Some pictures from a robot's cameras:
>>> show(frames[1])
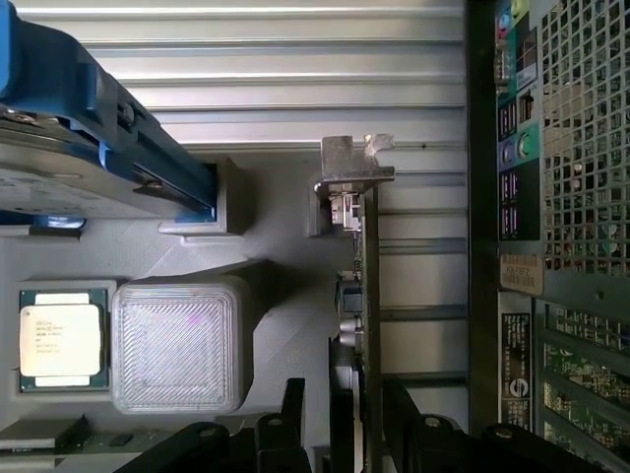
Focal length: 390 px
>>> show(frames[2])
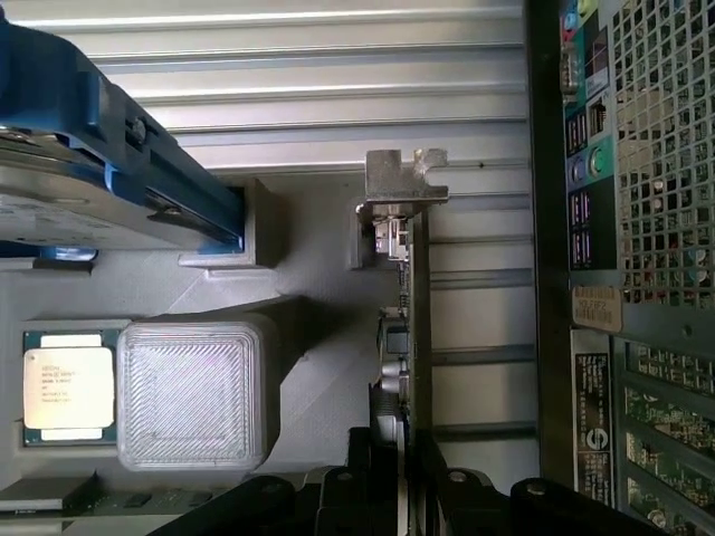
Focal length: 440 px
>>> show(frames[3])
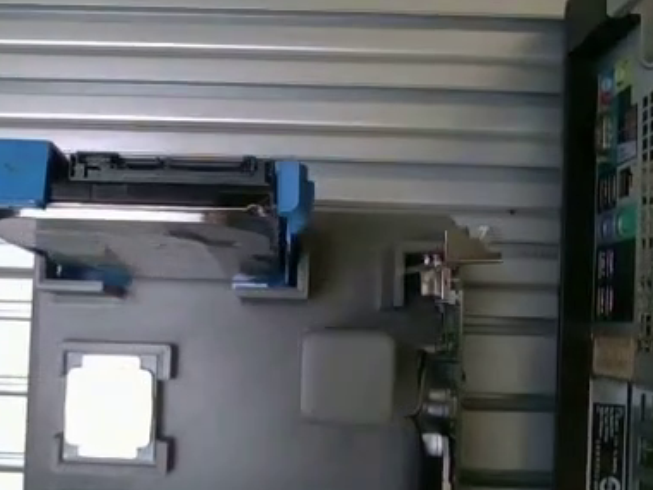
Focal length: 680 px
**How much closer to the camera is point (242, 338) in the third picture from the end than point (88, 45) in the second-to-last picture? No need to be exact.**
145 millimeters

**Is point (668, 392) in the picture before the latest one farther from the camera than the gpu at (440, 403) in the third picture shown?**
no

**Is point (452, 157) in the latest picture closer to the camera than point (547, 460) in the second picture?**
no

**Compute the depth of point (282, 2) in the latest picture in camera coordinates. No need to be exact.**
366 millimeters

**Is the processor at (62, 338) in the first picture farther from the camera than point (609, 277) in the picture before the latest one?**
yes

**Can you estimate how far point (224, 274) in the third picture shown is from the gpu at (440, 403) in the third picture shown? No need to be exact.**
113 millimeters

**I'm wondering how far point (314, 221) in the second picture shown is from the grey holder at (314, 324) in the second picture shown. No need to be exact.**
51 millimeters

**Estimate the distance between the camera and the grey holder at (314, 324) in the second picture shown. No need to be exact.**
217 millimeters

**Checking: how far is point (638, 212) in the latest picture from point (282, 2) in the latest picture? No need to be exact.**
203 millimeters

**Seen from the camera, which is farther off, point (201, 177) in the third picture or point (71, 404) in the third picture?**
point (71, 404) in the third picture

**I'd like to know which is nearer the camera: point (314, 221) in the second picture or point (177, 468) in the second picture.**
point (177, 468) in the second picture

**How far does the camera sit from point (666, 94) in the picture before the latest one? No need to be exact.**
139 millimeters

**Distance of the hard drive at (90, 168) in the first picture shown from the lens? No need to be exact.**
102 millimeters

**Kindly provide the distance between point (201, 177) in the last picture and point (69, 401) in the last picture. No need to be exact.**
171 millimeters

